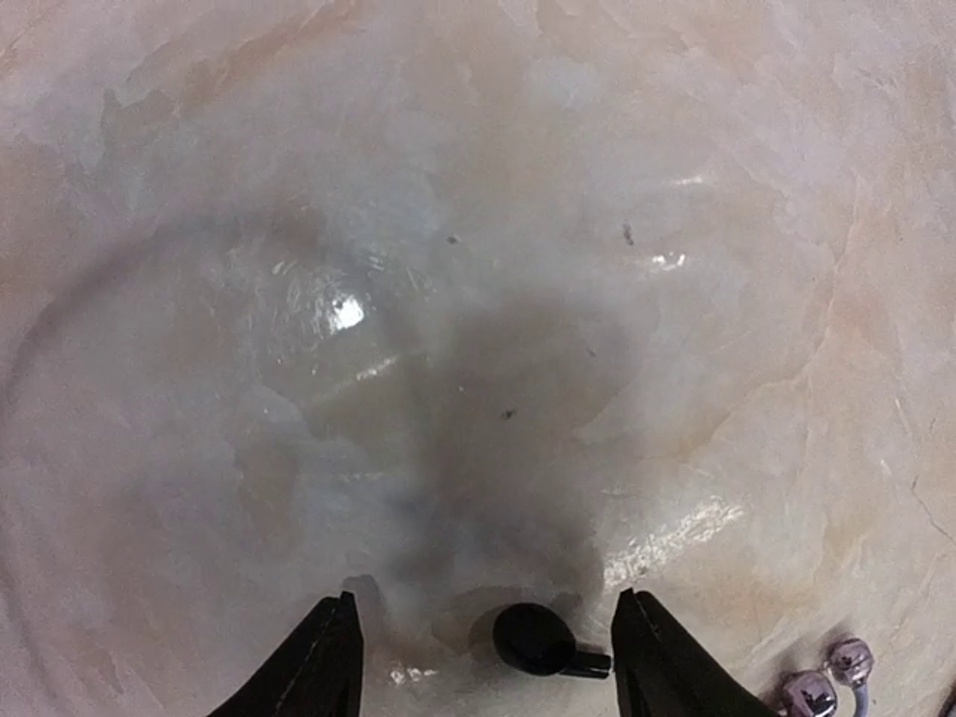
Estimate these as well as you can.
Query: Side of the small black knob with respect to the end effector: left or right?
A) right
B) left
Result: A)
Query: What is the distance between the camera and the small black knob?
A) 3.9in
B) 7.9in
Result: A)
